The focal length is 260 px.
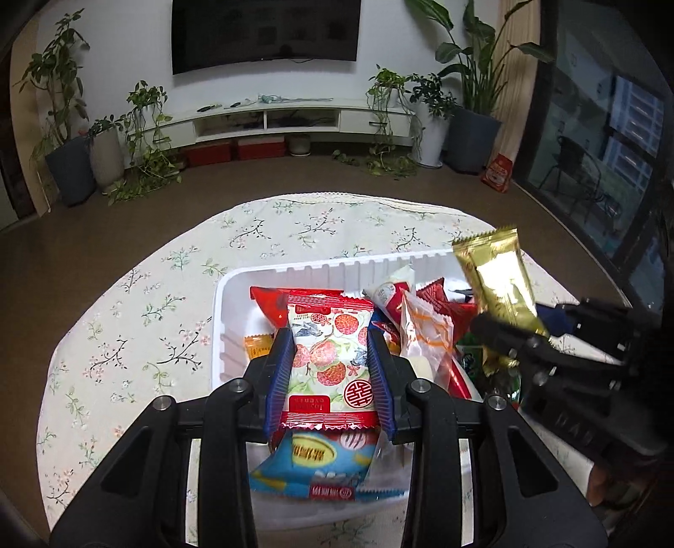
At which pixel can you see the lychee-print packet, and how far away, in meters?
(330,357), 0.111 meters

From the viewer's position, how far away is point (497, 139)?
1.677m

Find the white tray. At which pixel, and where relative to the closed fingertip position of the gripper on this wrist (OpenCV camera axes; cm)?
[320, 270], offset (-0.7, -3.5, 8.9)

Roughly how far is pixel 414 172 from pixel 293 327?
5.992 feet

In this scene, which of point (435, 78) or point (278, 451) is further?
point (435, 78)

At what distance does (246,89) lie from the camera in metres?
1.488

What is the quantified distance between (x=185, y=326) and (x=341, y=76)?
78.84 inches

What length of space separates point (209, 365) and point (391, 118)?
181.0 centimetres

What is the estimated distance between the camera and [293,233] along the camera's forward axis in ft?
0.996

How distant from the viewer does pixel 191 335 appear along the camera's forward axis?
0.643ft

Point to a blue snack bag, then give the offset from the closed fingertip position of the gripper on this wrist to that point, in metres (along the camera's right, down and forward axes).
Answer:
(320, 464), offset (-0.003, 0.049, -0.041)

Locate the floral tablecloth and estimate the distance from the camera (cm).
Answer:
(169, 304), 21.7 cm

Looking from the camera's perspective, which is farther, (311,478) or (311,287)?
(311,287)

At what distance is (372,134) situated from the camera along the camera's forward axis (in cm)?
165.7

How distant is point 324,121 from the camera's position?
163.1cm

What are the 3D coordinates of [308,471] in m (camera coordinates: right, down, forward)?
(-0.009, 0.087, 0.088)

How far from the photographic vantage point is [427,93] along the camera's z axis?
1.446 meters

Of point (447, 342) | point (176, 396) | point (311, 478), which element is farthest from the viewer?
point (176, 396)

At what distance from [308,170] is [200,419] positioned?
1658mm

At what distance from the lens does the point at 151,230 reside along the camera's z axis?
1.079 metres

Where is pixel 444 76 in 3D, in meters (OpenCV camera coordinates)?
(0.908, -1.531, 1.474)
